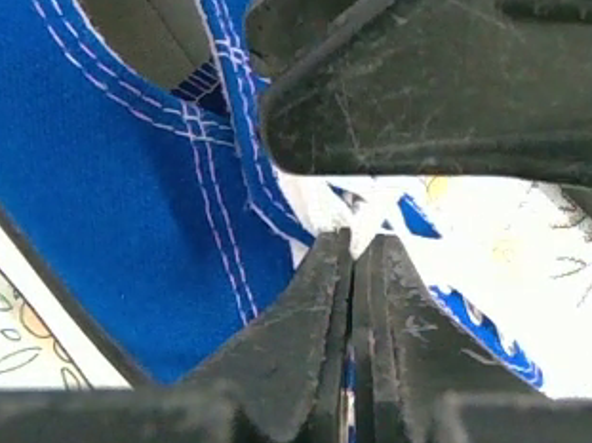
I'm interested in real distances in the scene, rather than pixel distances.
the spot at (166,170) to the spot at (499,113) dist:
6.8 cm
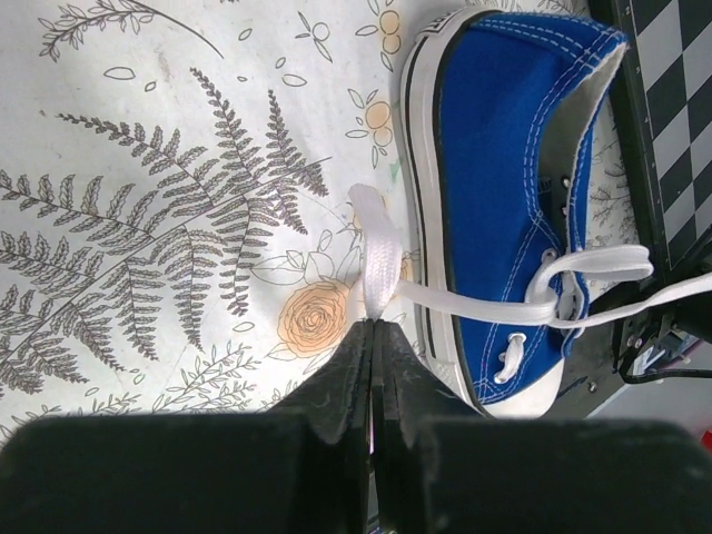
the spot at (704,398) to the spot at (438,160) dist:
64.9 cm
